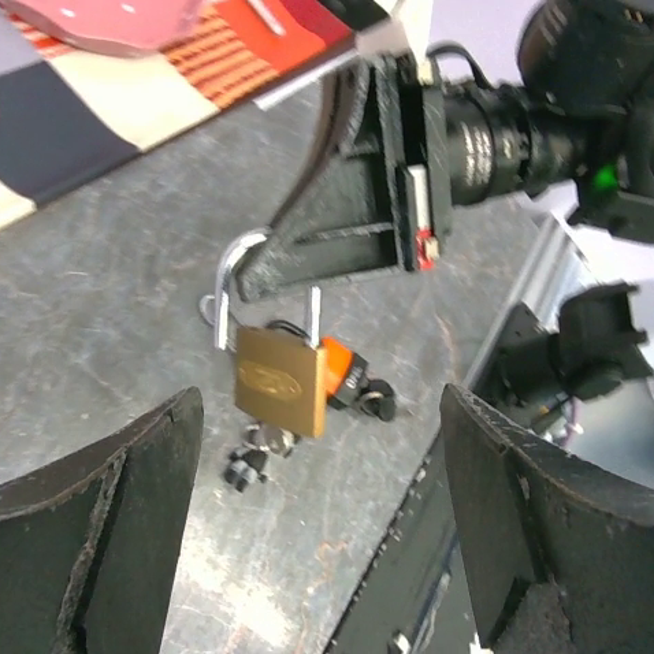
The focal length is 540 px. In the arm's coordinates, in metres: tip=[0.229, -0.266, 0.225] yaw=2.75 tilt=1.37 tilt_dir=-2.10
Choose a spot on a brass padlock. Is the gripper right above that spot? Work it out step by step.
Brass padlock: pixel (281, 386)
Going straight down, the gripper lands at: (122, 496)
Offset right in the picture ≈ 0.055 m
Offset up in the picture ≈ 0.052 m
Picture right, in the arm's axes = (cos(yaw), sin(yaw)) = (cos(2.75), sin(2.75)) = (-0.924, 0.382)
Picture up, in the arm's axes = (-sin(yaw), cos(yaw)) = (-0.382, -0.924)
Move = offset right * picture right + offset up * picture up = 0.055 * (-0.924, 0.382) + 0.052 * (-0.382, -0.924) = (-0.071, -0.027) m
Goal = tip + move = (0.229, -0.266) + (-0.071, -0.027) = (0.158, -0.293) m
Length of the move = sqrt((-0.071)^2 + (-0.027)^2) = 0.076 m
Lined up (within 0.02 m)? 0.076 >= 0.02, so no
